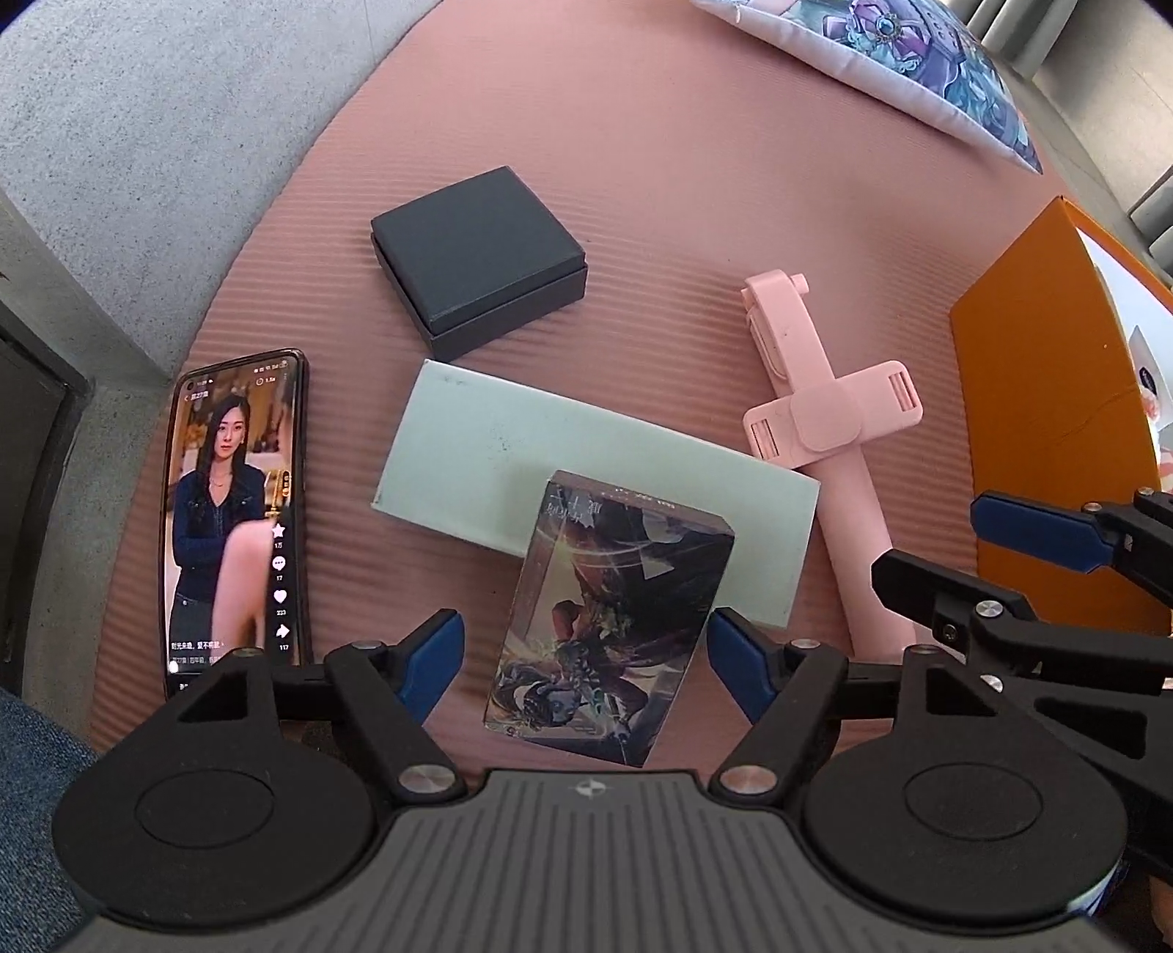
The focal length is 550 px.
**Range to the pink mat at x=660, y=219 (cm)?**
Approximately 26.9 centimetres.

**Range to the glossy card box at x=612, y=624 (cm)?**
Approximately 14.7 centimetres.

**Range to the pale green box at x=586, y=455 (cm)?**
Approximately 18.1 centimetres.

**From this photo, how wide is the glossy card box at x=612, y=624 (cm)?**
I'd put it at 5.2 centimetres.

